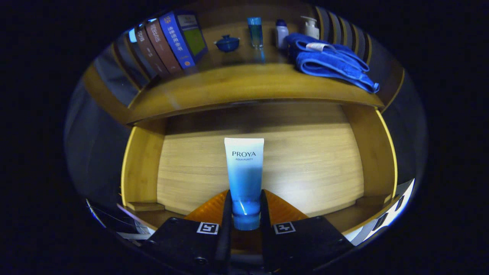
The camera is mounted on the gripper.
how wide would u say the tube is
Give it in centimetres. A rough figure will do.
roughly 4cm

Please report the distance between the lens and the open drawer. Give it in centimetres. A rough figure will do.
roughly 22cm

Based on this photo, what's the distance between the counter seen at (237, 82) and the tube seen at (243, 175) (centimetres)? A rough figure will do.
roughly 15cm

